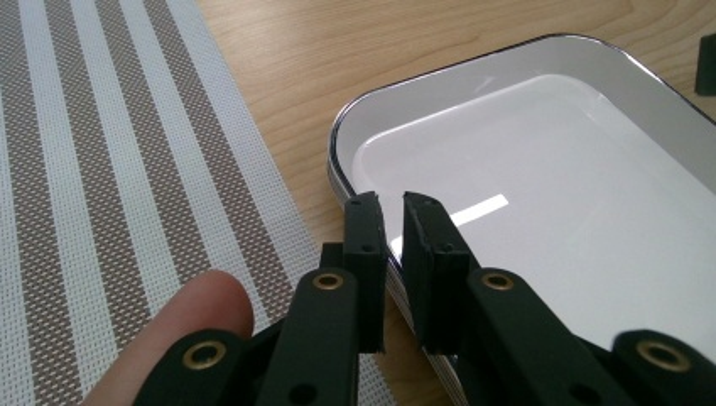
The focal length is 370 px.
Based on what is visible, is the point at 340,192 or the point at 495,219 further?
the point at 495,219

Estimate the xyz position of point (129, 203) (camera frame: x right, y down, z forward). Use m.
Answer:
(-0.086, 0.001, 0.137)

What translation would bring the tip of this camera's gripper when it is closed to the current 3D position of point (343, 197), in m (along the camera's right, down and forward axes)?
(-0.015, -0.008, 0.003)

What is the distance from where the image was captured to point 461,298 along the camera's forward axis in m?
0.07

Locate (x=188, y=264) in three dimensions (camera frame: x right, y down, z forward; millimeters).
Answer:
(-59, 22, 128)

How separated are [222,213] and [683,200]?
200 millimetres

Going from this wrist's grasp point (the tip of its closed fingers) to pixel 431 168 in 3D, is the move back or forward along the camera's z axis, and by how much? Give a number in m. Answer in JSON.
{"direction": "forward", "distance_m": 0.043}

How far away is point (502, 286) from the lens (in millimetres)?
66

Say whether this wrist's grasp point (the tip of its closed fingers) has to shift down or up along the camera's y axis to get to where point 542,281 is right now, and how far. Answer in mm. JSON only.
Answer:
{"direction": "down", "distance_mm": 21}

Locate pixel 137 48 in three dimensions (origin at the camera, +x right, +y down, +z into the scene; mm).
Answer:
(-108, -76, 179)

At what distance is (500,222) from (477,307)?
85mm

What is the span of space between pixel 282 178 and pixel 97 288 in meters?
0.07

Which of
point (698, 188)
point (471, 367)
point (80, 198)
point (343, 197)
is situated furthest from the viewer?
point (698, 188)

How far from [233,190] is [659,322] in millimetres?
161

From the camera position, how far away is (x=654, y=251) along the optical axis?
144 mm

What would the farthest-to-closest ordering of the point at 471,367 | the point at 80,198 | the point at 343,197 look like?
the point at 80,198
the point at 343,197
the point at 471,367

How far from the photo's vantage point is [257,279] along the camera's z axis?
5.04 inches

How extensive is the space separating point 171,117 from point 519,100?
16.5cm

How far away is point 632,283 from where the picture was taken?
0.13m

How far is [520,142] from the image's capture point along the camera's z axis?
0.17m

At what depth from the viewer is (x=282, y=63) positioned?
185 mm

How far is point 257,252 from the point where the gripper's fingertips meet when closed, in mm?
52

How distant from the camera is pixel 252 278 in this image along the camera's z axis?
12.8 centimetres

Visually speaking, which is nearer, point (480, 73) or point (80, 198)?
point (80, 198)

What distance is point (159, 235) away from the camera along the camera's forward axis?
5.21 inches

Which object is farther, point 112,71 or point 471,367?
point 112,71

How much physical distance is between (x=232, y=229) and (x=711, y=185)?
212 millimetres
